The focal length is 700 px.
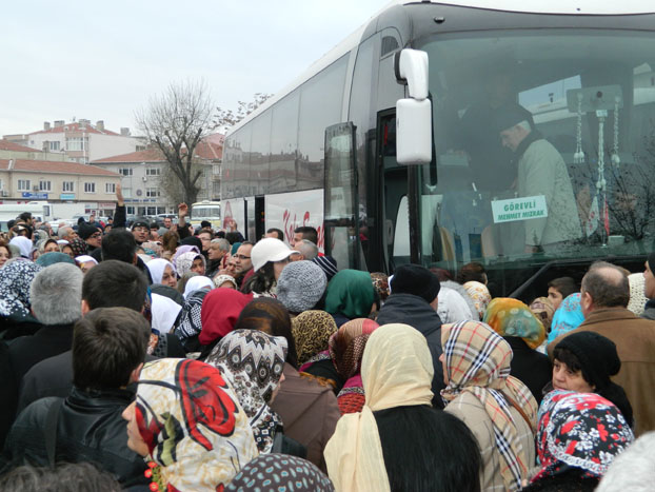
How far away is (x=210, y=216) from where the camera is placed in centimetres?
5656

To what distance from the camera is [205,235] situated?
468 inches

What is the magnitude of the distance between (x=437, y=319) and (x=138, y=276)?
6.07 feet

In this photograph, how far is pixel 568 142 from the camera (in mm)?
6730

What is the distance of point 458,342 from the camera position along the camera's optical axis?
3234mm

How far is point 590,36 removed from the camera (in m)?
7.08

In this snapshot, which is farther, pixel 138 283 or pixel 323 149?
pixel 323 149

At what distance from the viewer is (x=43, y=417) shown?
2.69 m

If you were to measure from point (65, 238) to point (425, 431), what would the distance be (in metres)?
10.6

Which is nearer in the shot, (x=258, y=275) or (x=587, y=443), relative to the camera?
(x=587, y=443)

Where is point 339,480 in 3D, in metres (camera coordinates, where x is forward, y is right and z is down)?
(2.74, 0.05, 0.92)

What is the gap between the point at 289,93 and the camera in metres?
12.6

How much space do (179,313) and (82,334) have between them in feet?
8.09

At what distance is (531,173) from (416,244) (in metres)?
1.29

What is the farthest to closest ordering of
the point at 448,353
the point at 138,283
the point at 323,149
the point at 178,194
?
1. the point at 178,194
2. the point at 323,149
3. the point at 138,283
4. the point at 448,353

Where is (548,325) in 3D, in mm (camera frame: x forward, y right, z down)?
(5637, 1778, 637)

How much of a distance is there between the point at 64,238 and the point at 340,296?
833 centimetres

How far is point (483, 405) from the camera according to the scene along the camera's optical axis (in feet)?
10.3

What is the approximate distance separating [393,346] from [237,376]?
0.69 meters

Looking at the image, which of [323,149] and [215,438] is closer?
[215,438]

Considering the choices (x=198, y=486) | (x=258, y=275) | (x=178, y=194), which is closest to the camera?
(x=198, y=486)

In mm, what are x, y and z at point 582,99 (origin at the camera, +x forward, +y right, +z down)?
(6852, 2502, -1434)

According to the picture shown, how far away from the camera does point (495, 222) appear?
655cm
